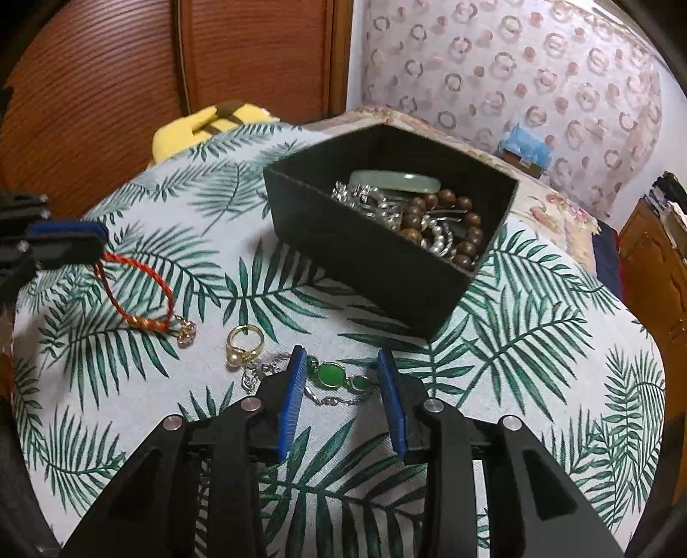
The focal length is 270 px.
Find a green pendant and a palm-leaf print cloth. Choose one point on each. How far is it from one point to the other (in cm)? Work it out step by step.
Green pendant: pixel (330, 372), depth: about 12.4 cm
Palm-leaf print cloth: pixel (537, 341), depth: about 13.6 cm
Difference in the image plane: about 13.4 cm
Depth difference = 13.6 - 12.4 = 1.2 cm
Distance = sqrt(difference in the image plane^2 + depth difference^2) = sqrt(13.4^2 + 1.2^2) = 13.5 cm
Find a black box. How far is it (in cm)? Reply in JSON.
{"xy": [418, 287], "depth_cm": 11.5}
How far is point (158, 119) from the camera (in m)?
0.556
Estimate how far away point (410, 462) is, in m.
0.065
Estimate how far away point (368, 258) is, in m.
0.127
